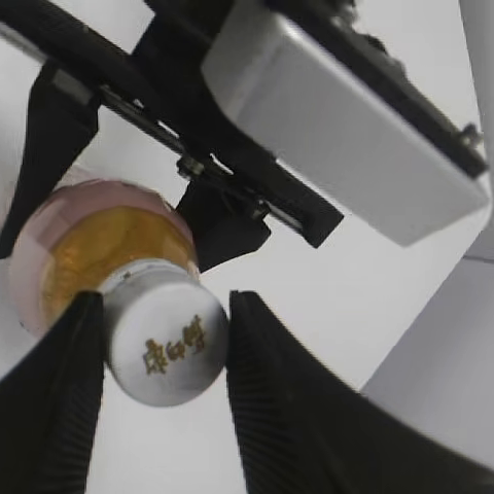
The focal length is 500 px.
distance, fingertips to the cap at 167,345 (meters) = 0.004
